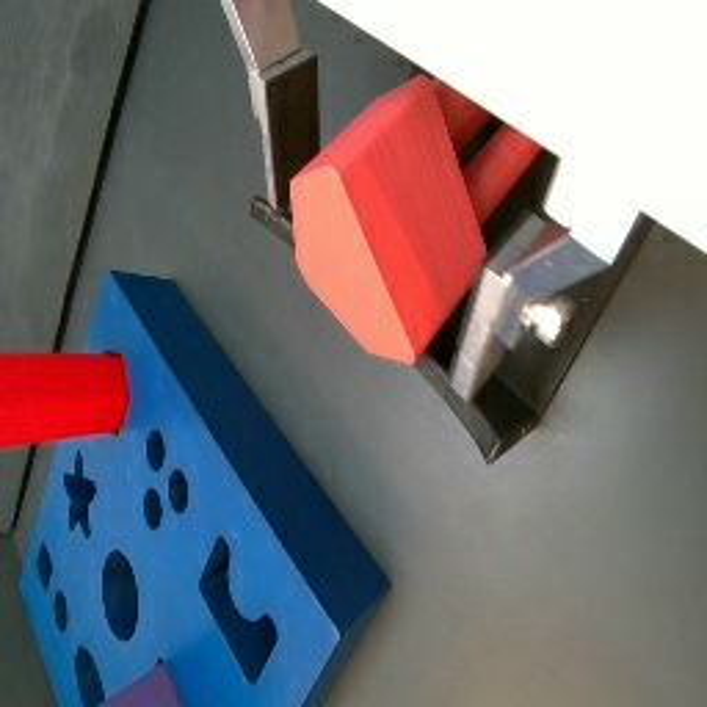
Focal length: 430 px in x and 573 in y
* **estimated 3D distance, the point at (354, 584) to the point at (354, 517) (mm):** 32
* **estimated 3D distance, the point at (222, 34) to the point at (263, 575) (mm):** 267
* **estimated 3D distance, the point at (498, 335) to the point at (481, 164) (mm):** 60
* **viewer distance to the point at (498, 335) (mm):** 119
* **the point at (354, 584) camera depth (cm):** 21.1
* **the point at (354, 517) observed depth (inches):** 9.4
